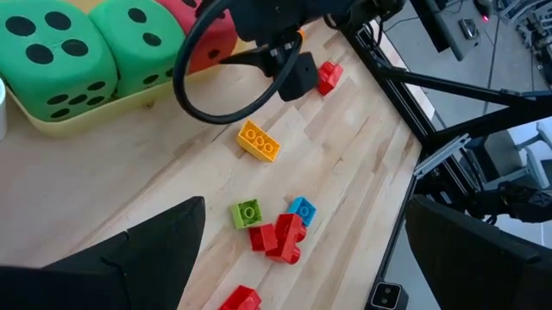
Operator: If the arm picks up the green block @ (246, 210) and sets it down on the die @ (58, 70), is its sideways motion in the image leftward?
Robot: Yes.
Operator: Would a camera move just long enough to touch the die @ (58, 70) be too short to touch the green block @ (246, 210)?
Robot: Yes.
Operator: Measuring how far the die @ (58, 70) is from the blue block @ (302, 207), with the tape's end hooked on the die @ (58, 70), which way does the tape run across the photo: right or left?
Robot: Right.
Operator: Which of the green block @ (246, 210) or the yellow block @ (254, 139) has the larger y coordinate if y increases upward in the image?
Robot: The yellow block.
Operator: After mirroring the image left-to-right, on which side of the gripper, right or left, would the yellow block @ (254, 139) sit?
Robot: Right.
